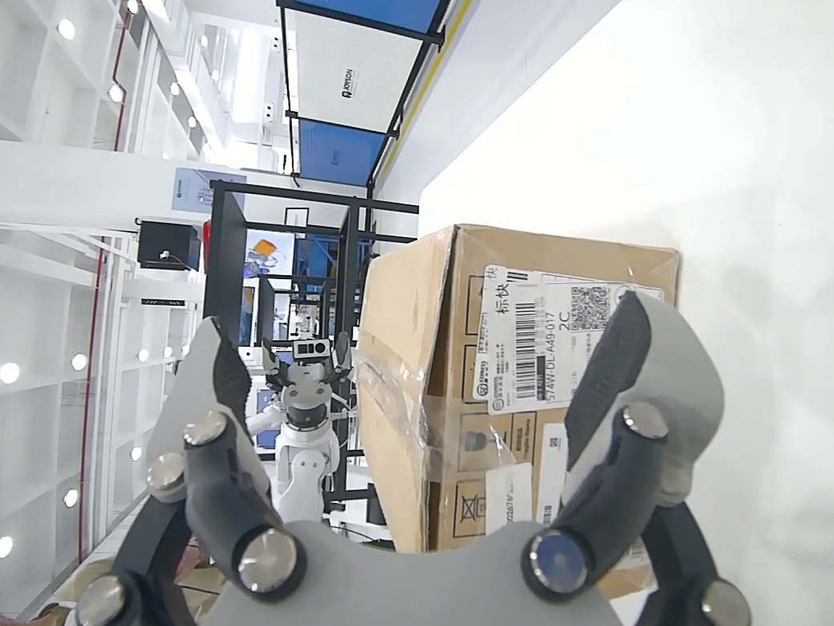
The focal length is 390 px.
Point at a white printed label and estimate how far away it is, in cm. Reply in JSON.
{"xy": [548, 327], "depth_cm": 22.0}
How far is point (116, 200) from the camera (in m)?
3.61
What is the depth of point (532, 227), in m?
0.45
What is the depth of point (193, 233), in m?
3.72
